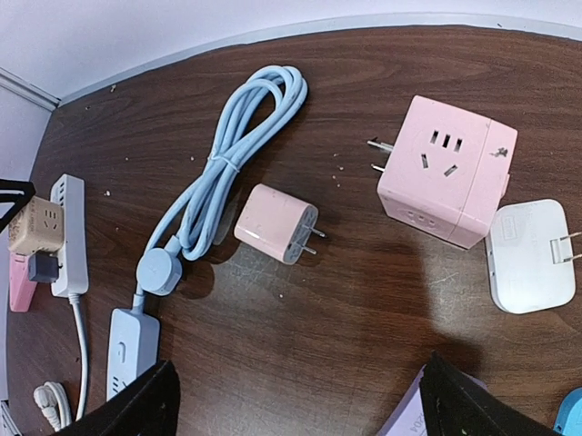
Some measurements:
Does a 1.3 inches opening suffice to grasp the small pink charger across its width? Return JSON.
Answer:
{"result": false}
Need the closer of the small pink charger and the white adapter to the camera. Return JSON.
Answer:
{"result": "white adapter"}
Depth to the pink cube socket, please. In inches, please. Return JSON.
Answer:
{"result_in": 5.2}
